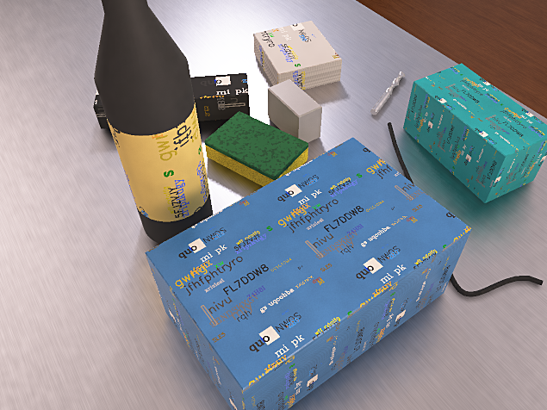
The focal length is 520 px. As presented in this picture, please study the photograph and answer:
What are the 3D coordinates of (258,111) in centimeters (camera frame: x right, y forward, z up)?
(-1.9, 66.9, 12.0)

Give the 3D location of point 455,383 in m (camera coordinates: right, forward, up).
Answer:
(0.149, 0.434, -0.147)

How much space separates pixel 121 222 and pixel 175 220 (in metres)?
0.086

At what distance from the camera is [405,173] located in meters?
0.587

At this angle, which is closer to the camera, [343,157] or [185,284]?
[185,284]

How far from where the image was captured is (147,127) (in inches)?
16.18

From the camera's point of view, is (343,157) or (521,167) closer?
(343,157)

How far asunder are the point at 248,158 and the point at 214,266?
20.6 cm

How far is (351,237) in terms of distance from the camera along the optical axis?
0.413m

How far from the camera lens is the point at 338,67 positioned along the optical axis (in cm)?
68.9

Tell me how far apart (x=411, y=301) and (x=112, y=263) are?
289 mm

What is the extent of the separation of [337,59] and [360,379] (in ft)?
1.360

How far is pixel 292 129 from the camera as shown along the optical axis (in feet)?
2.017

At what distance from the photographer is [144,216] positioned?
50.9 centimetres

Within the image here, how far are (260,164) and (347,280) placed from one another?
8.64 inches

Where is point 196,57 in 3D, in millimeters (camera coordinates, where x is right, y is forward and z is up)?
(-111, 753, 214)

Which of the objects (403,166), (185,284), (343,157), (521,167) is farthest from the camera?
(403,166)

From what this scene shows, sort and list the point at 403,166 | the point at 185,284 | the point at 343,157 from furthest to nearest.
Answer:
the point at 403,166 > the point at 343,157 > the point at 185,284

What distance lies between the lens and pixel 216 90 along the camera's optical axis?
2.101ft

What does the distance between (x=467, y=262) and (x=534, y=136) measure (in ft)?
0.462

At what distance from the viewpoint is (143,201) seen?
0.485 m

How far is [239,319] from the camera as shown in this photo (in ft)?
1.201
